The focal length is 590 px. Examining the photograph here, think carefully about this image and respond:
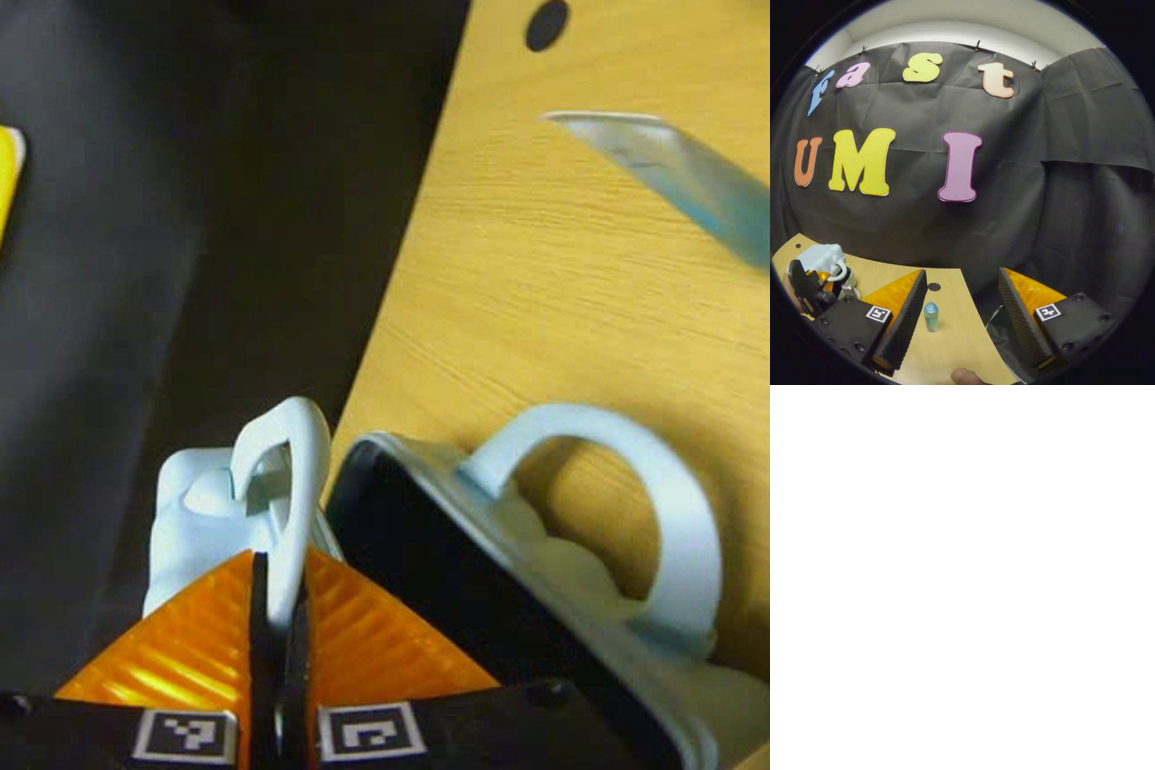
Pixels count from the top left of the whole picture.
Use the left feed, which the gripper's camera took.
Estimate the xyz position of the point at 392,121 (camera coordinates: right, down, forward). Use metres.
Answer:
(0.014, -0.263, 0.465)

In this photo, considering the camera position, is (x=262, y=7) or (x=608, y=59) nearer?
(x=608, y=59)

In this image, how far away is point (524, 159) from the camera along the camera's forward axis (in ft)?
1.263

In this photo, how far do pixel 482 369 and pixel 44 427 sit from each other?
14.28 inches

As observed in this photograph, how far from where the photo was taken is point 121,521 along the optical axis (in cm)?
49.4

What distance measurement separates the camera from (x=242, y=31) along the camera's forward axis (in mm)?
381

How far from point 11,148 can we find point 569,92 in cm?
42.7

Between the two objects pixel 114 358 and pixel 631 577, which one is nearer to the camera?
pixel 631 577

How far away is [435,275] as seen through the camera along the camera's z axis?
464 millimetres

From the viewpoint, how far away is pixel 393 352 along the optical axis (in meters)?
0.498

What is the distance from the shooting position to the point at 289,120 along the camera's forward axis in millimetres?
426

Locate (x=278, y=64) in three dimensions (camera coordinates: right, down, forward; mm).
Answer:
(-79, -301, 403)

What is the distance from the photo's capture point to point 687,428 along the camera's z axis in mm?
251

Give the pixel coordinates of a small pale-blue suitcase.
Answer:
[576,584]

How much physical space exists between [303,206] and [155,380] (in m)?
0.211

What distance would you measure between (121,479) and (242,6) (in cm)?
48.7

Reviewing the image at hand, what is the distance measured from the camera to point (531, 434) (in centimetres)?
26.9

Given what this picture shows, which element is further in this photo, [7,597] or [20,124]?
[7,597]
